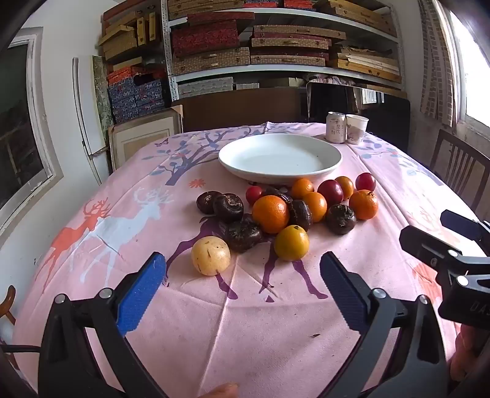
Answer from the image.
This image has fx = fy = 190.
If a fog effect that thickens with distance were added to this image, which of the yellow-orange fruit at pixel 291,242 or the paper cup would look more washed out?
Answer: The paper cup.
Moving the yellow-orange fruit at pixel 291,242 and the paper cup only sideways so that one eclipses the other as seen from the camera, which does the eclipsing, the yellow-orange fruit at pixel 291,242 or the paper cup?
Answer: The yellow-orange fruit.
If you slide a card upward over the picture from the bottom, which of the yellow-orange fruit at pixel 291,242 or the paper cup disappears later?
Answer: The paper cup.
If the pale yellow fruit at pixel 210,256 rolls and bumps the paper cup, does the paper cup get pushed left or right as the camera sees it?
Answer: Right.
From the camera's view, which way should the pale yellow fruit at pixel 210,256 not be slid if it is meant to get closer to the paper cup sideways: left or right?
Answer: Left.
